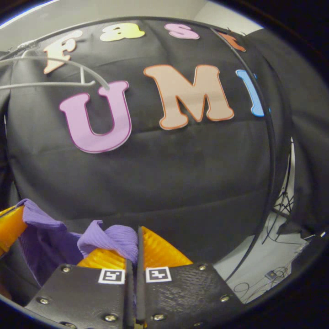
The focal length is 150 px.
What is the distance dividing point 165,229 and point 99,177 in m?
0.368

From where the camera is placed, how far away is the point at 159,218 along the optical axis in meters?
0.553

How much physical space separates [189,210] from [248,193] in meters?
0.308

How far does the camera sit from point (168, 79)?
0.485 m

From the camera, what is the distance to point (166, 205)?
554 mm

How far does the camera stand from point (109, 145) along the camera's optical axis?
0.512 m

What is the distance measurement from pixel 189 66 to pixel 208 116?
0.898 feet

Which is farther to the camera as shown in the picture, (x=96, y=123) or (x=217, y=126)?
(x=217, y=126)

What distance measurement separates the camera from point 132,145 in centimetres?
52.2

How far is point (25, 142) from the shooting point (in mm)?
405

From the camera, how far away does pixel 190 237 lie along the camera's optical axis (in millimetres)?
587

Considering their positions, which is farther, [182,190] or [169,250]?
[182,190]

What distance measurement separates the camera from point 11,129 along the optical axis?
34.8 centimetres

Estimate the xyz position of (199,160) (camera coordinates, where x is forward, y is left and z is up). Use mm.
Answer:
(561, -136, 15)

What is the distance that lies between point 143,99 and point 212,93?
29.3cm

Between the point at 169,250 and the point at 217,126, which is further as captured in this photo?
the point at 217,126

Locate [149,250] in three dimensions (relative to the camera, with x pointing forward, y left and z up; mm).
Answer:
(93, 7, -74)
